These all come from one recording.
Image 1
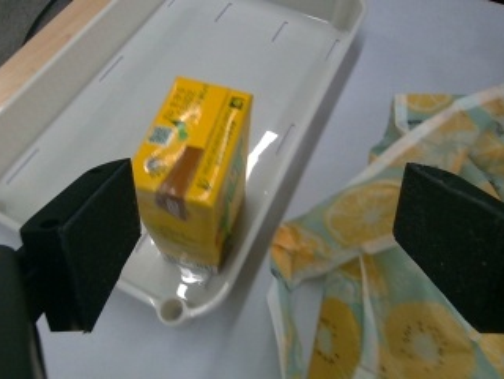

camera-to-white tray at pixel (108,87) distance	30cm
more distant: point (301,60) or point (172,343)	point (301,60)
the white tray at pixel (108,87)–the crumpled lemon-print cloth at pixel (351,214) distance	24cm
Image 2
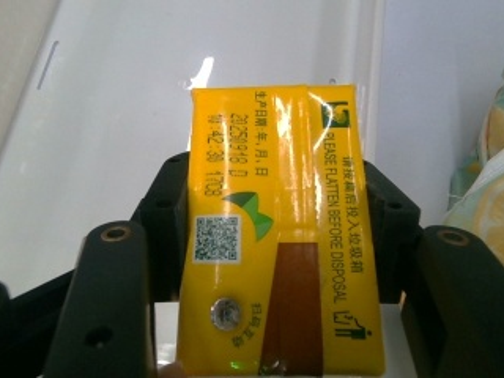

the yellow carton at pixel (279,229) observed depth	9cm
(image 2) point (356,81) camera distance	20cm
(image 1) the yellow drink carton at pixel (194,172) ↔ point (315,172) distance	15cm
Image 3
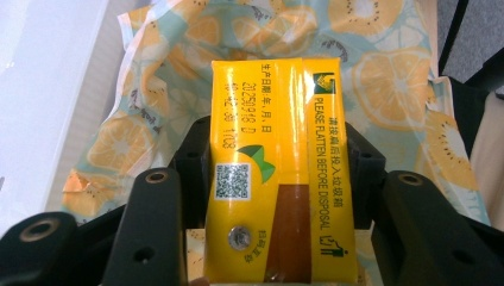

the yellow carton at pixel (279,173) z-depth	9cm
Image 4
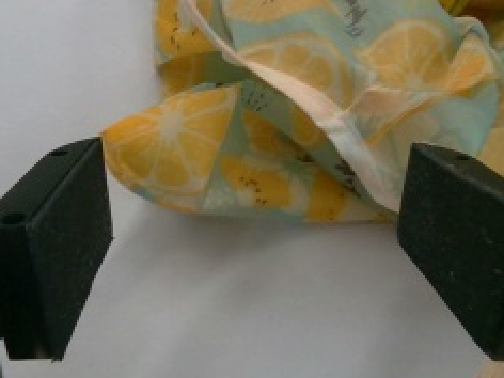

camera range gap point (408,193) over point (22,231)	4cm
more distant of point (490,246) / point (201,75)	point (201,75)
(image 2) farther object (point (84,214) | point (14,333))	point (84,214)
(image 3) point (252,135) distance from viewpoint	9cm
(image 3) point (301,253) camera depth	8cm
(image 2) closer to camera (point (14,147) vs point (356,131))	point (356,131)
